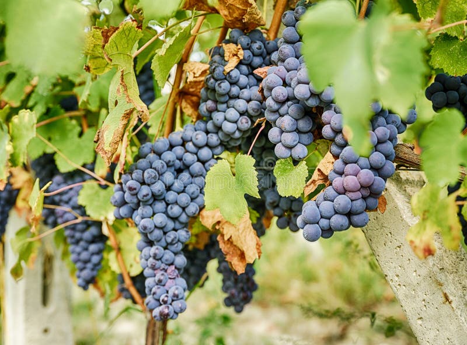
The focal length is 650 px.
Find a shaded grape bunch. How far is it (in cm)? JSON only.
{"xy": [166, 209], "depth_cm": 65.0}
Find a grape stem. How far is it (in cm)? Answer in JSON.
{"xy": [180, 77], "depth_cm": 68.0}
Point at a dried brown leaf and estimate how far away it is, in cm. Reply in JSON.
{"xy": [234, 238], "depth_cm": 64.5}
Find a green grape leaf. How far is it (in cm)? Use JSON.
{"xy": [124, 63], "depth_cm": 59.9}
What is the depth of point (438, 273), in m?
0.595
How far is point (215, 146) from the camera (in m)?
0.657
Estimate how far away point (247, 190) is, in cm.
60.8
